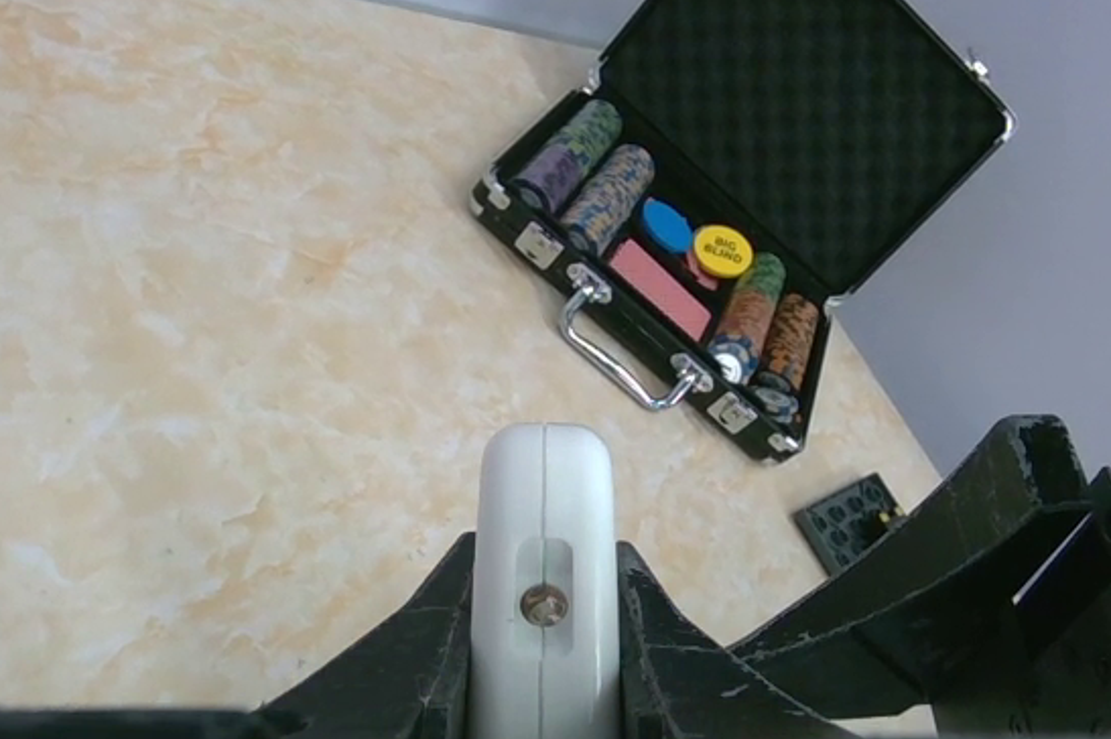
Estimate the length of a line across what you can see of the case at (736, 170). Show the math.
Actual size ≈ 30.3 cm
Edges: (603, 54), (863, 281)
Size in pixels = √((863 − 603)² + (281 − 54)²) = 345 px
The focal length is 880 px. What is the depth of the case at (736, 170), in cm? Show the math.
Distance from the camera = focal length × actual size / size in pixels = 880 × 30.3 / 345 = 77.3 cm
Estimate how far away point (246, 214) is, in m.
0.503
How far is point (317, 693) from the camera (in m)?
0.085
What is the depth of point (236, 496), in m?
0.409
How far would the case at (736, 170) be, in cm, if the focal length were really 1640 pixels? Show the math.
Distance from the camera = focal length × actual size / size in pixels = 1640 × 30.3 / 345 = 144.0 cm
